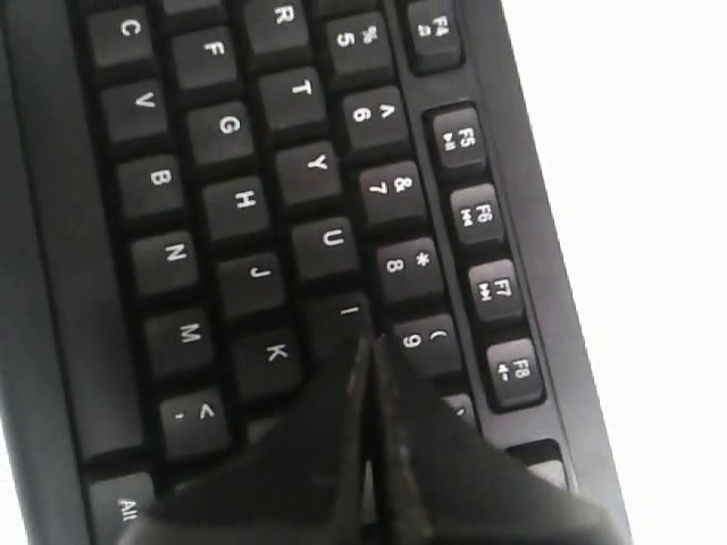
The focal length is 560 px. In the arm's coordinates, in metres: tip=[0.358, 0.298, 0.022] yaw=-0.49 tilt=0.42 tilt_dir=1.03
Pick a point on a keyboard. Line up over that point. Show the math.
Keyboard: pixel (274, 181)
Spot straight below the gripper: (366, 395)
Gap right in the image ~ -0.024 m
Gap up in the image ~ 0.052 m
Image right, in the arm's axes = (cos(yaw), sin(yaw)) = (cos(-0.49), sin(-0.49)) = (0.882, -0.471)
Image up, in the arm's axes = (-sin(yaw), cos(yaw)) = (0.471, 0.882)
Move = gap right * image right + gap up * image up = -0.024 * (0.882, -0.471) + 0.052 * (0.471, 0.882) = (0.003, 0.057) m
Goal = tip + move = (0.358, 0.298) + (0.003, 0.057) = (0.361, 0.355) m
Length of the move = sqrt(0.003**2 + 0.057**2) = 0.057 m
Lined up before the move (within 0.02 m)? 0.057 >= 0.02, so no
